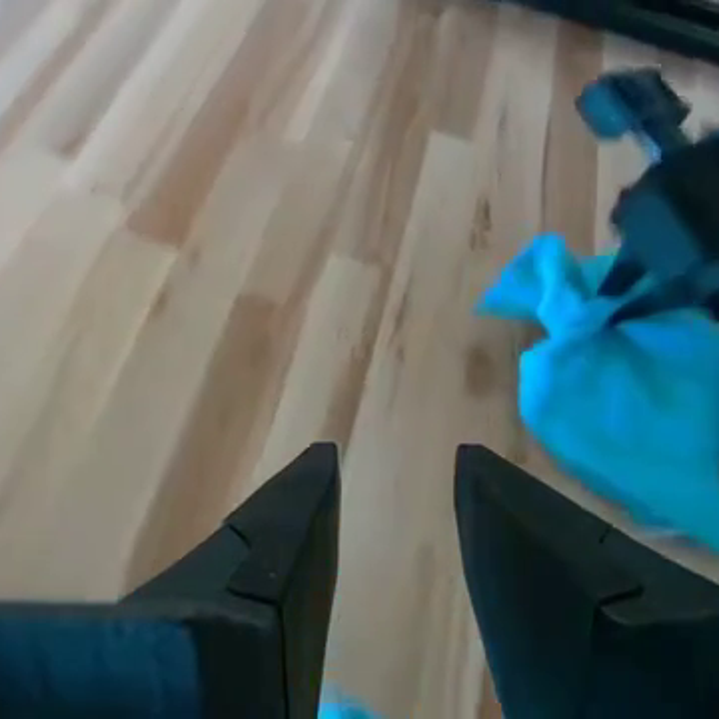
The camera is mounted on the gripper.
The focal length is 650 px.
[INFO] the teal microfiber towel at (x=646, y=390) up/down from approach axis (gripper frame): 88 mm down
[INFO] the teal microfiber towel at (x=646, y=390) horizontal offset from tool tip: 165 mm to the right
